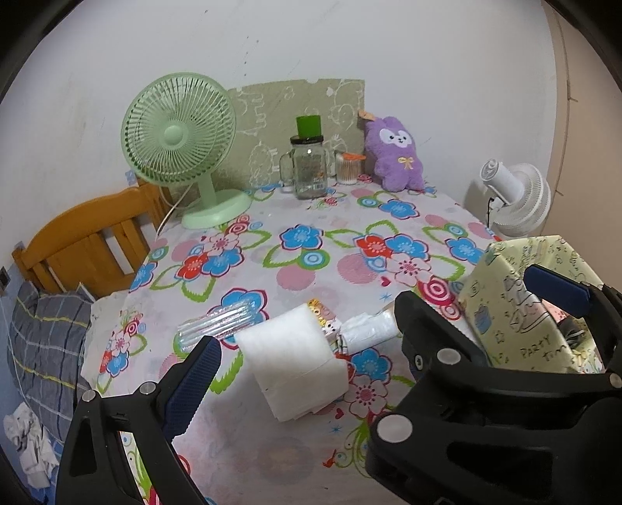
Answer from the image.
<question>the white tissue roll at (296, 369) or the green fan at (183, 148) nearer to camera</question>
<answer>The white tissue roll</answer>
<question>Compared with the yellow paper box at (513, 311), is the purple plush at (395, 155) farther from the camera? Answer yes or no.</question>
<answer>Yes</answer>
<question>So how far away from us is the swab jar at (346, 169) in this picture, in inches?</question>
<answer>21.6 inches</answer>
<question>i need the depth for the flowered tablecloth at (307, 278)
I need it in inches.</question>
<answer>12.7 inches</answer>
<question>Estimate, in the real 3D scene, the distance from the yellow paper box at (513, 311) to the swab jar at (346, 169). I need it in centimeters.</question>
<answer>49.5 centimeters</answer>
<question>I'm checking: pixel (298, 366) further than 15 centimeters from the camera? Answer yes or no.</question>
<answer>Yes</answer>
